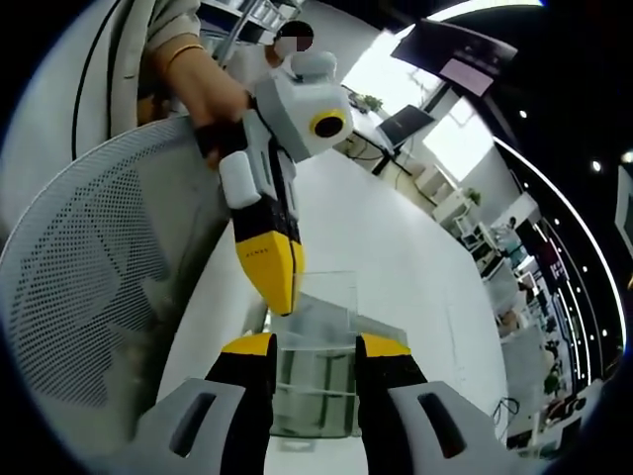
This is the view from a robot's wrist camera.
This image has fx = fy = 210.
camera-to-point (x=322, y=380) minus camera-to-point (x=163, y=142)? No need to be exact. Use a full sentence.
Along the viewing axis, point (x=322, y=380) lies beyond point (x=163, y=142) by 7 cm.
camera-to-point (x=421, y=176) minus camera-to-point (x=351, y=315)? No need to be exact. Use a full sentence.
Along the viewing axis, point (x=421, y=176) lies beyond point (x=351, y=315) by 405 cm.
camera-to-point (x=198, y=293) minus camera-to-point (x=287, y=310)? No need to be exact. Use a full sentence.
Along the viewing axis, point (x=198, y=293) lies beyond point (x=287, y=310) by 9 cm.
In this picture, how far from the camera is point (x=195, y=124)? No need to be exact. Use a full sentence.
The depth of point (x=195, y=124) is 14 cm.
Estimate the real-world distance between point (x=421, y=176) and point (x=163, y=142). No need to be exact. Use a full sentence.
distance from point (x=421, y=176) to point (x=163, y=142) is roughly 496 cm
